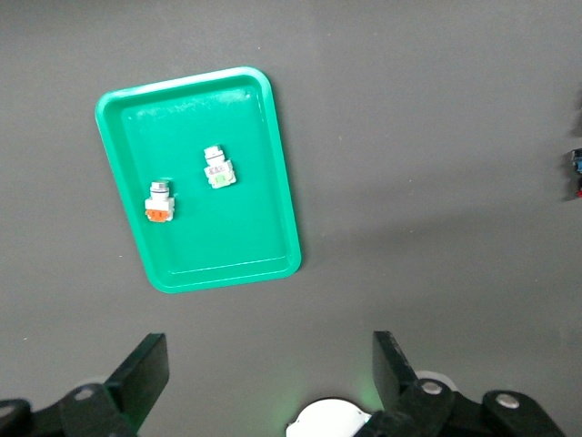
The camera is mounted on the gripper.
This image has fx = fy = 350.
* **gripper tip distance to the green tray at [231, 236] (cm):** 44.6
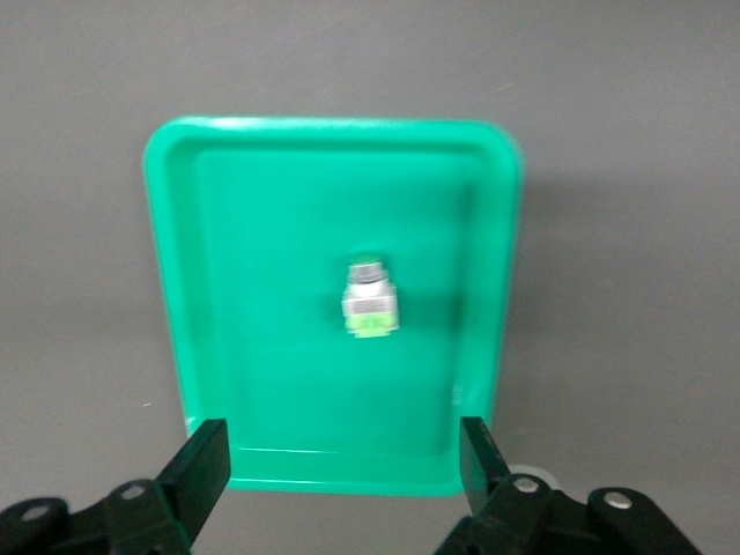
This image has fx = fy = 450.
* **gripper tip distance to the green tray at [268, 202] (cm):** 23.2
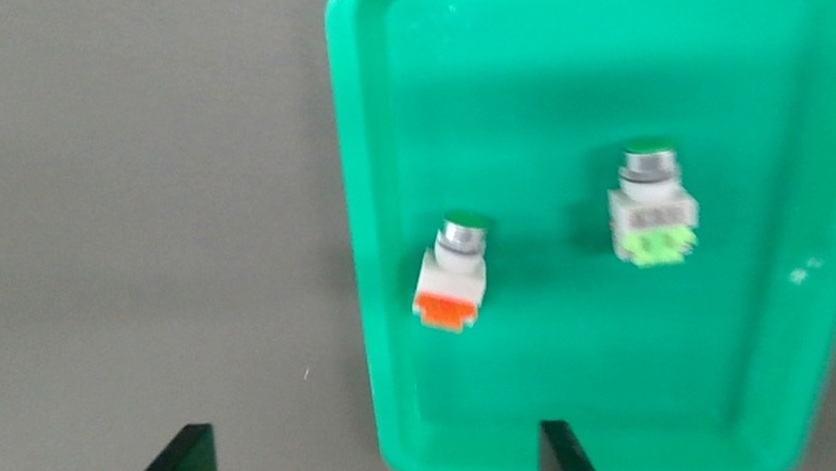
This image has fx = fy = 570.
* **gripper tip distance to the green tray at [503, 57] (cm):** 21.0
